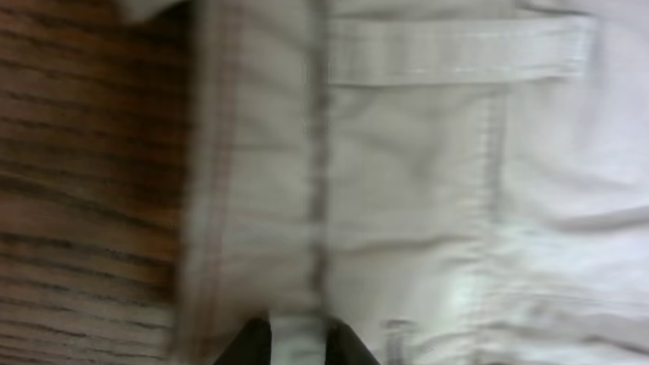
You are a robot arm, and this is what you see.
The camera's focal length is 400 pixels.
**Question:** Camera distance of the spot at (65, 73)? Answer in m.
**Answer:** I'd say 0.08 m.

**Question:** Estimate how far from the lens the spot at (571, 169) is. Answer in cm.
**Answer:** Maybe 10 cm.

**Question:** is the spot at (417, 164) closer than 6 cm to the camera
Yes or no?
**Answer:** no

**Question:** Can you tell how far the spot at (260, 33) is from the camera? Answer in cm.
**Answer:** Roughly 9 cm from the viewpoint.

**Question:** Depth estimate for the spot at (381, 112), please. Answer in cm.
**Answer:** Roughly 9 cm from the viewpoint.

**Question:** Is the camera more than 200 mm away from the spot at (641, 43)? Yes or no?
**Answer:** no

